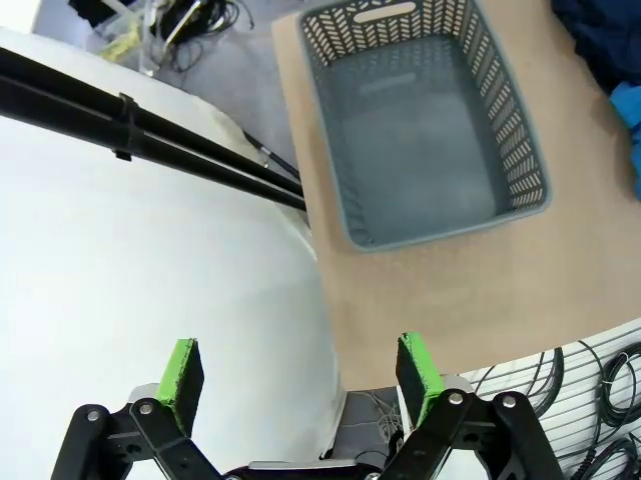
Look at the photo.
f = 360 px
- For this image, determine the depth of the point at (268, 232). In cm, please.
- Looks like 117.4 centimeters.
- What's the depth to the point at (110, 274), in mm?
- Somewhere near 510 millimeters.
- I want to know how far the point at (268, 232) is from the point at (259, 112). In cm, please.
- I'd say 63.6 centimeters.
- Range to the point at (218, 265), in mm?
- Approximately 804 millimeters.
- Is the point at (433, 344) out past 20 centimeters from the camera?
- Yes
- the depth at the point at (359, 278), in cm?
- It's roughly 49.1 centimeters from the lens.
